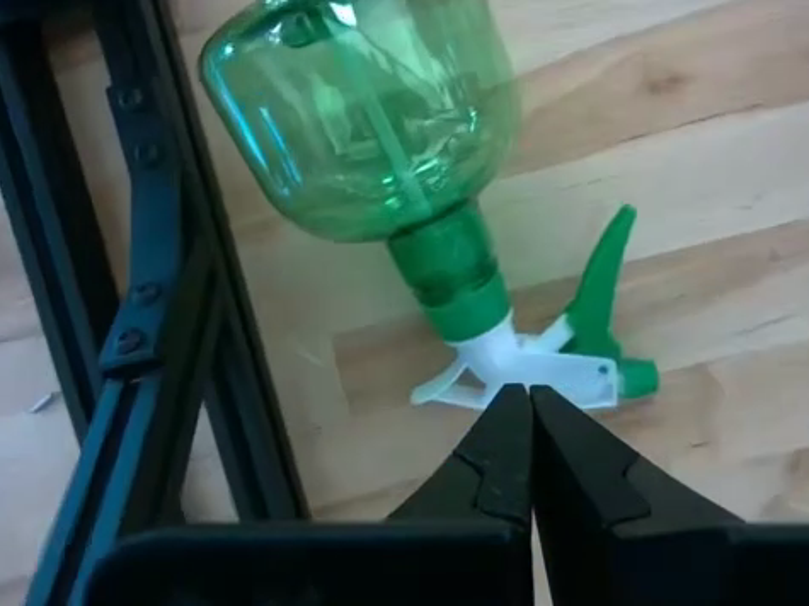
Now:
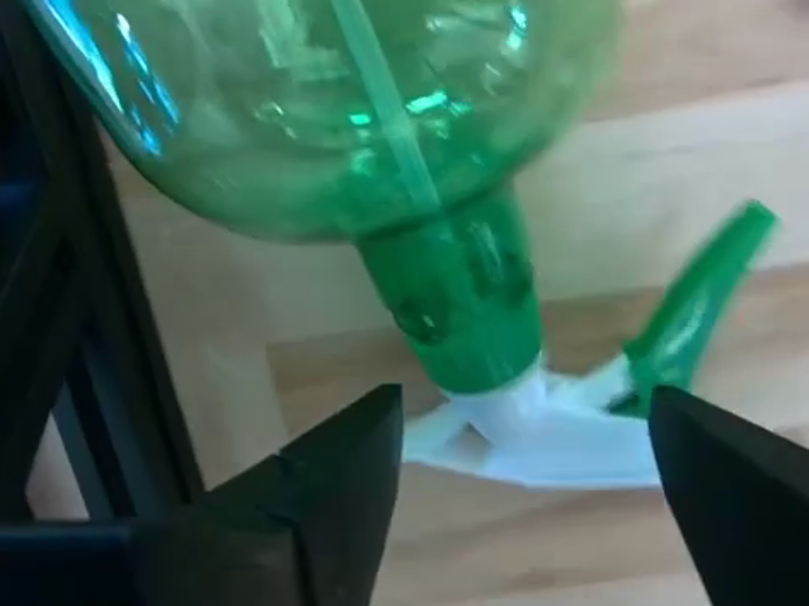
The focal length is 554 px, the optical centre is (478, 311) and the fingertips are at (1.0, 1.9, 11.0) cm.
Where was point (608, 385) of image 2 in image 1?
[557, 335]
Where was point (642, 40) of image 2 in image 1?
[559, 118]
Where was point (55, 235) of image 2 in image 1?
[207, 266]
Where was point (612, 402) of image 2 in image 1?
[560, 346]
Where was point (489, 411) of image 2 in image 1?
[479, 355]
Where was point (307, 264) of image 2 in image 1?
[353, 271]
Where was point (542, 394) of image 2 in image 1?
[514, 343]
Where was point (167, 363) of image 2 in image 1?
[266, 359]
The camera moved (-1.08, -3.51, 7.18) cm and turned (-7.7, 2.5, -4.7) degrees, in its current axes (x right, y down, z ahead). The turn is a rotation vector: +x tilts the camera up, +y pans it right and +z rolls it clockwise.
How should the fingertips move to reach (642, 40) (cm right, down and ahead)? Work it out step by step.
In image 1: (559, 118)
Lens distortion: small
Without the rotation = (559, 118) rotated by (7.7, -2.5, 4.7) degrees = (558, 38)
Parallax in x = 558 − 642 = -84 px
Pixels from centre = 558 − 478 = 80 px
Depth = (focal length × move right − pixels from centre × move ahead) ÷ parallax = (554 × (-1.08) − 80 × 7.18) ÷ (-84) = (-598.32 − 574.4) ÷ (-84) = -1172.72 ÷ (-84) = 14.0 cm
Right of the camera = (x − centre x) × depth ÷ focal length = (642 − 478) × 14.0 ÷ 554 = 4.1 cm
Down from the camera = (y − centre y) × depth ÷ focal length = (40 − 311) × 14.0 ÷ 554 = -6.8 cm
Offset = (right, down, depth) − fingertips = (4.1, -6.8, 14.0) − (1.0, 1.9, 11.0) = (3.1, -8.7, 3.0) cm
Between the fingers? no
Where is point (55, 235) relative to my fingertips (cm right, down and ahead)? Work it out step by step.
In image 1: (207, 266)
Lens distortion: small
Without the rotation = (207, 266) rotated by (7.7, -2.5, 4.7) degrees = (178, 164)
Parallax in x = 178 − 55 = 123 px
Pixels from centre = 178 − 478 = -300 px
Depth = (focal length × move right − pixels from centre × move ahead) ÷ parallax = (554 × (-1.08) − (-300) × 7.18) ÷ 123 = (-598.32 − (-2154)) ÷ 123 = 1555.68 ÷ 123 = 12.6 cm
Right of the camera ≈ -9.8 cm
Down from the camera ≈ -1.7 cm
Offset = (right, down, depth) − fingertips = (-9.8, -1.7, 12.6) − (1.0, 1.9, 11.0) = (-10.8, -3.6, 1.6) cm
Between the fingers? no
